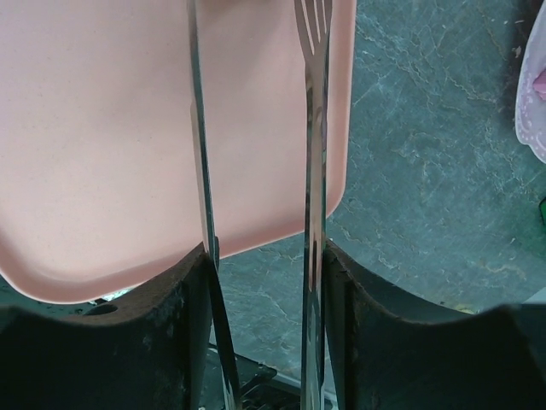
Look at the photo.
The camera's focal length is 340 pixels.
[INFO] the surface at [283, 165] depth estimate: 0.228 m.
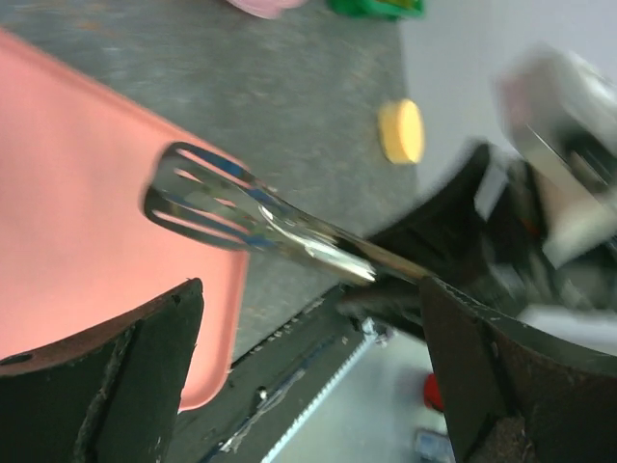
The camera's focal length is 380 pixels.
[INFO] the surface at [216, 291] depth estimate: 0.347 m.
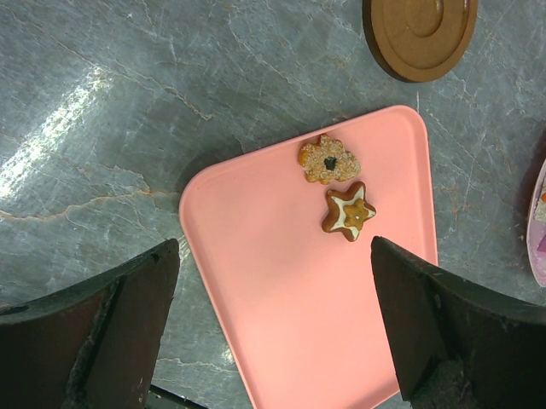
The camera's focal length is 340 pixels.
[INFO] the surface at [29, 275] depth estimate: 0.212 m.
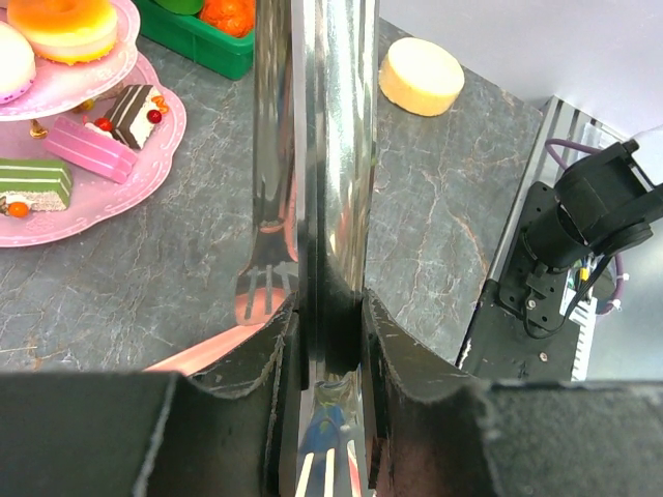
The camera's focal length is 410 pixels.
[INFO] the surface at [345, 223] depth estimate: 0.113 m.
